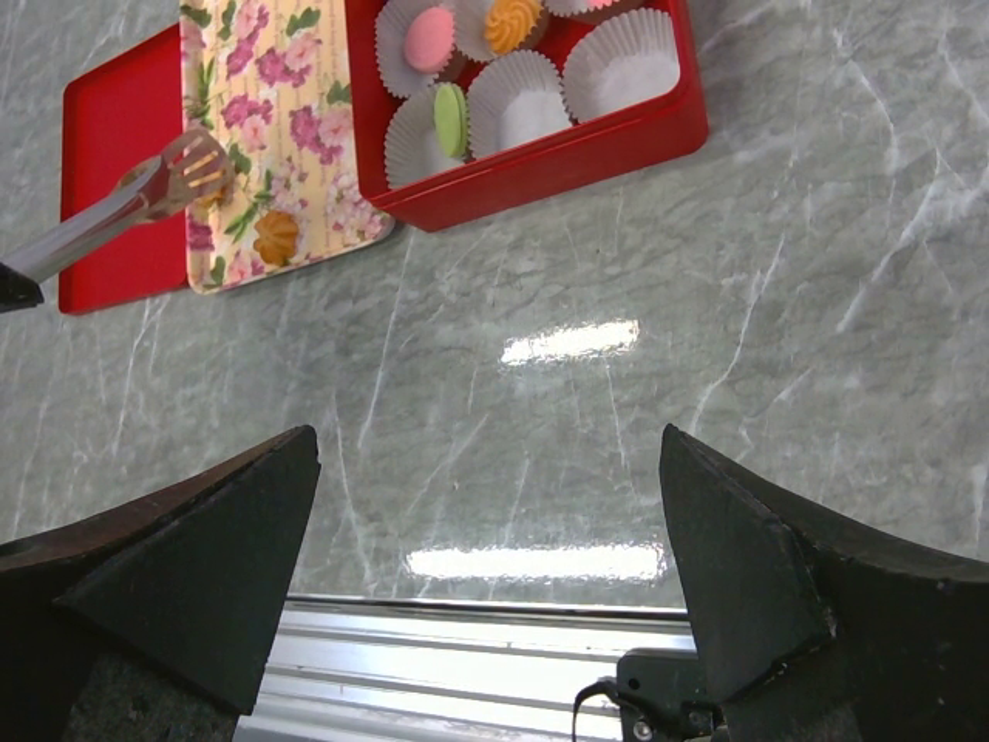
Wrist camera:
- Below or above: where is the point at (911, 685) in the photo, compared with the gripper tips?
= below
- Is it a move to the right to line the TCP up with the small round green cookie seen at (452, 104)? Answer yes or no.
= no
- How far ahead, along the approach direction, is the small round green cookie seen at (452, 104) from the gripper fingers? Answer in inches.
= 11
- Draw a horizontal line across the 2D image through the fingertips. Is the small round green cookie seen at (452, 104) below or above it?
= above
